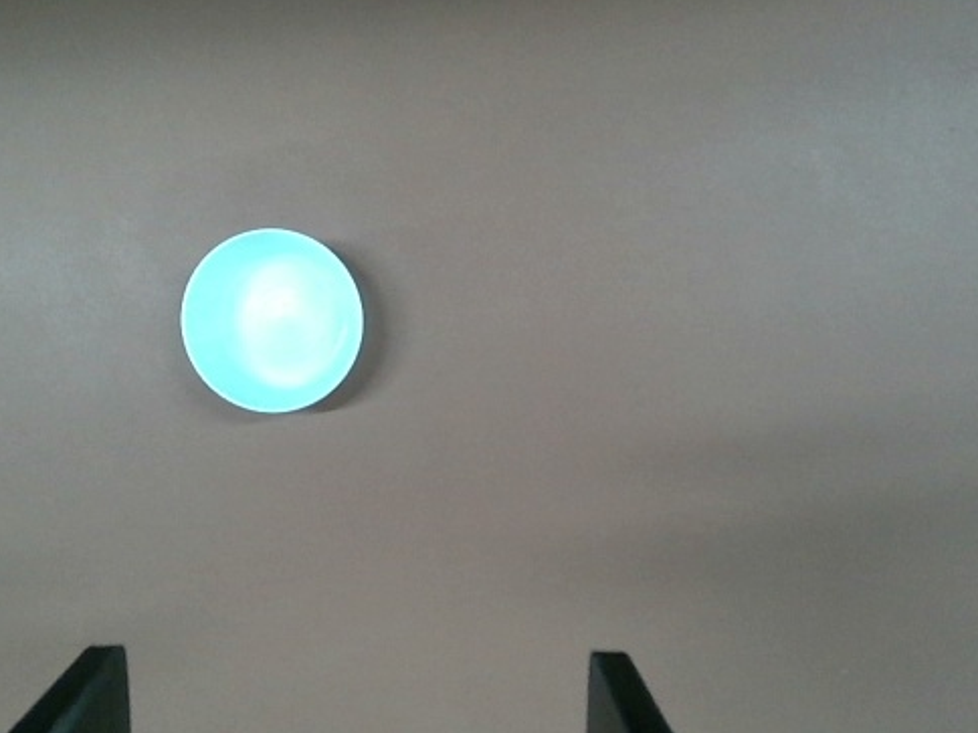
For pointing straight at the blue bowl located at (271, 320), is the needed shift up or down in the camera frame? Up
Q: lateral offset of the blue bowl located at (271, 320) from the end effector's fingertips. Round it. Left: 9 cm
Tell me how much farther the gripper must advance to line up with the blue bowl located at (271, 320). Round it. About 40 cm
